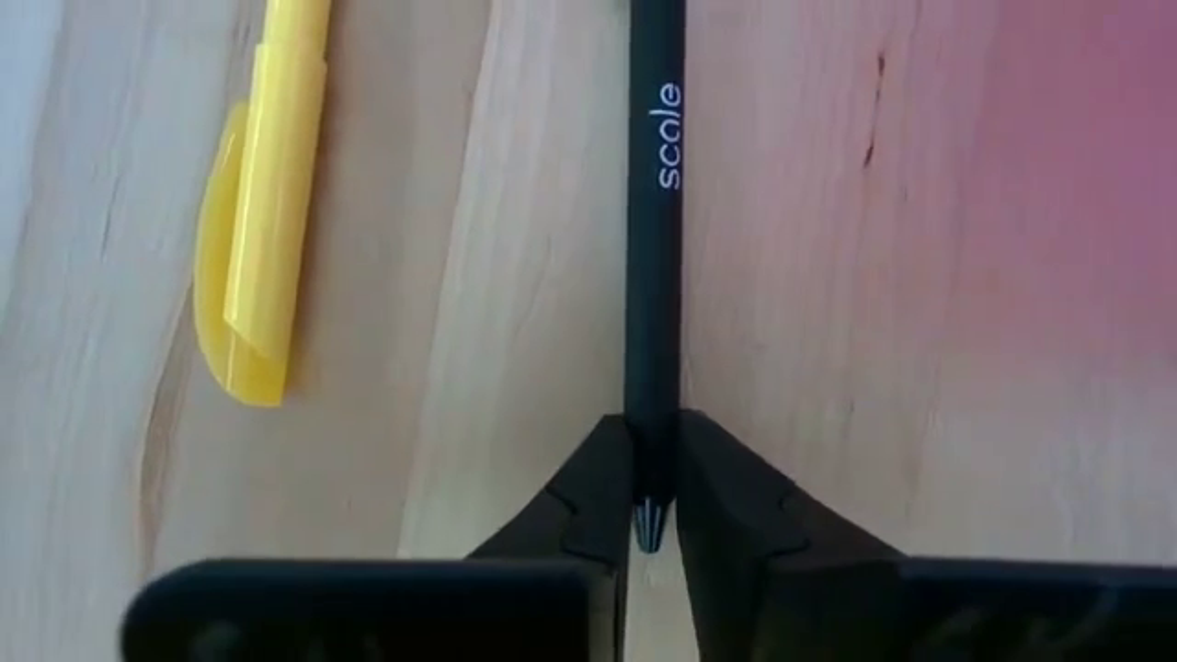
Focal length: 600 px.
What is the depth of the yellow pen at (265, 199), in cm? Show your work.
Physical size: about 1.9 cm
Opposite edges: (204, 191), (310, 205)
Size in pixels = sqrt((310 - 204)^2 + (205 - 191)^2) = 107 px
Depth = focal length * physical size / size in pixels = 600 * 1.9 / 107 = 10.7 cm
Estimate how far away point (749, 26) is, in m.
0.099
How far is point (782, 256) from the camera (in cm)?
10.1
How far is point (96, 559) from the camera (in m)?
0.110
